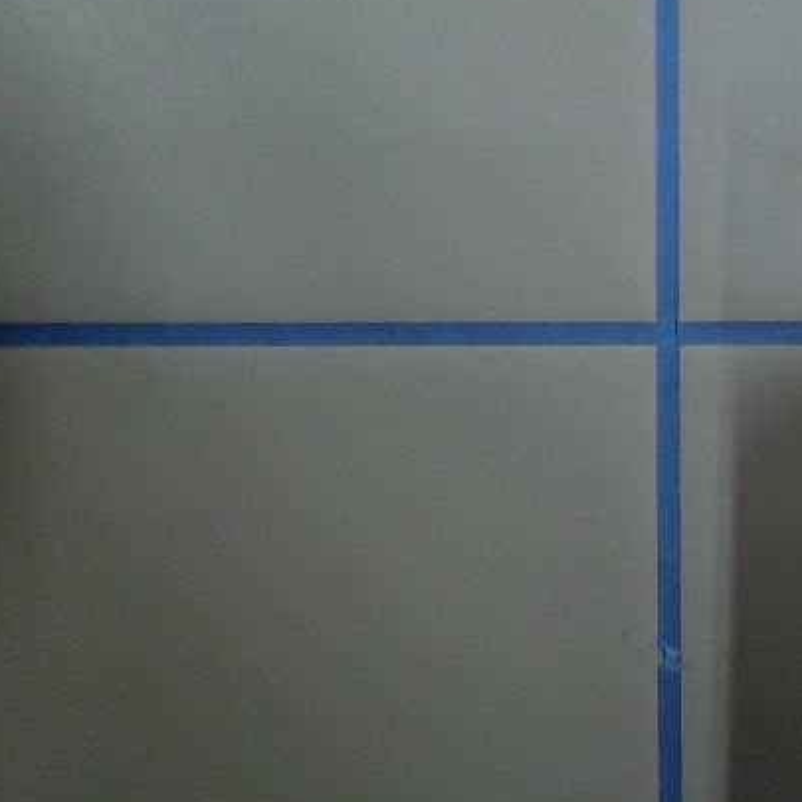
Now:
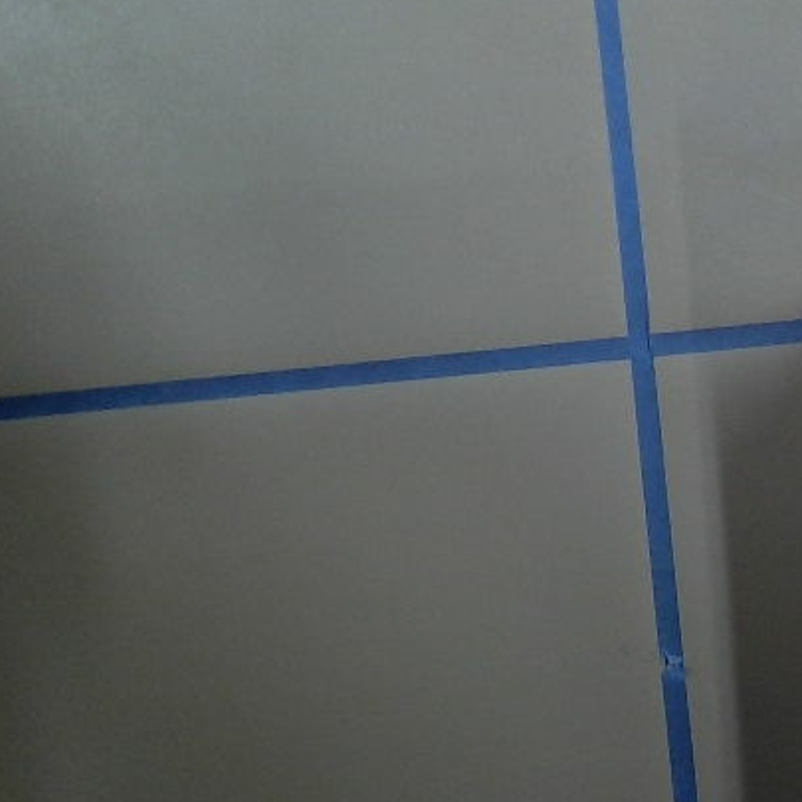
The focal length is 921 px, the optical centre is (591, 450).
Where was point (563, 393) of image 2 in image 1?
[584, 373]
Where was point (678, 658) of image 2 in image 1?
[675, 651]
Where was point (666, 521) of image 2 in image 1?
[676, 513]
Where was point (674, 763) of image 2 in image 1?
[662, 754]
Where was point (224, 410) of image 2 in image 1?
[230, 358]
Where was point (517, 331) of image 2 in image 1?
[543, 305]
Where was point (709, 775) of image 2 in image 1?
[696, 769]
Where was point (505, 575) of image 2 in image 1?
[509, 553]
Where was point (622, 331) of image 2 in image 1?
[651, 316]
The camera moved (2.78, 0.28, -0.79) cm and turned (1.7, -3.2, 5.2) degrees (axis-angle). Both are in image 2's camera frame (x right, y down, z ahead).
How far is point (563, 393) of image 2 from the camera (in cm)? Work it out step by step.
Match in image 1: (584, 373)
Lens distortion: small
Corrected for the turn = (584, 373) rotated by (-1.7, 3.2, -5.2) degrees = (630, 399)
Disparity in x = 630 - 563 = 67 px
Pixels from centre = 630 - 591 = 39 px
Depth = (focal length × move right - pixels from centre × move ahead) / disparity = (921 × 2.78 - 39 × (-0.79)) / 67 = (2560.38 - (-30.81)) / 67 = 2591.19 / 67 = 38.7 cm
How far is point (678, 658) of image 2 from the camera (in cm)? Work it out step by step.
Match in image 1: (675, 651)
Lens distortion: small
Corrected for the turn = (675, 651) rotated by (-1.7, 3.2, -5.2) degrees = (747, 670)
Disparity in x = 747 - 678 = 69 px
Pixels from centre = 747 - 591 = 156 px
Depth = (focal length × move right - pixels from centre × move ahead) / disparity = (921 × 2.78 - 156 × (-0.79)) / 69 = (2560.38 - (-123.24)) / 69 = 2683.62 / 69 = 38.9 cm
